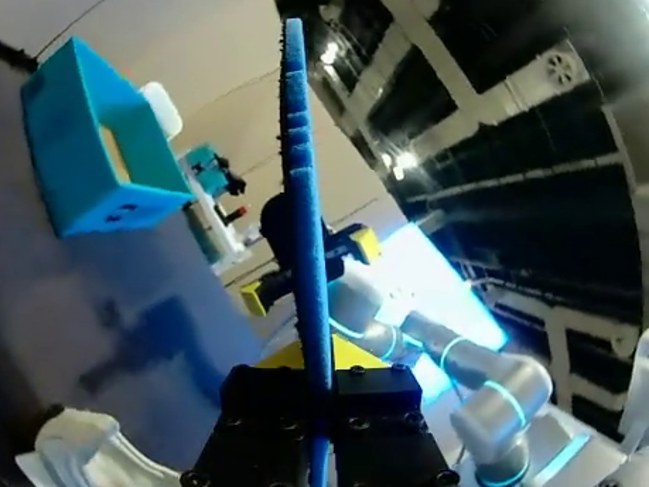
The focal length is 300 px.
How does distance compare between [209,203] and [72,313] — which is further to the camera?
[209,203]

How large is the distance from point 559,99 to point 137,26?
14.123ft

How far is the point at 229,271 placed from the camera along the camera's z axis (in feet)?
7.469

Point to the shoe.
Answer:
(86, 462)

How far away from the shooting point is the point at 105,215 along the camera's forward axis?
0.362 m

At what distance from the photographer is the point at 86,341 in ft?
0.908

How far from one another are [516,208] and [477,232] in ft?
4.147

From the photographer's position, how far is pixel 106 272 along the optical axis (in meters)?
0.394

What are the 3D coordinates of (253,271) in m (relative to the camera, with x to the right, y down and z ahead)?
(-0.549, 0.218, 2.281)

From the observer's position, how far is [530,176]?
11.667 feet

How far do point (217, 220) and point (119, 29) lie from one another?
5.077 ft

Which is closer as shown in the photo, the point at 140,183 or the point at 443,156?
the point at 140,183

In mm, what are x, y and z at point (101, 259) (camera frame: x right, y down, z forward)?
(-366, 34, 392)

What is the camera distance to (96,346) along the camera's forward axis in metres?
0.291

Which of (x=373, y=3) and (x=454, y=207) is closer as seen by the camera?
(x=373, y=3)

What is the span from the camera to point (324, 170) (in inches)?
95.45

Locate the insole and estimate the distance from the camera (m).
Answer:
(304,201), 0.070 m

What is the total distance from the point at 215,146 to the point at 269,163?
0.538 metres

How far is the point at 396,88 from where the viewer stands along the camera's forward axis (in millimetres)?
4892
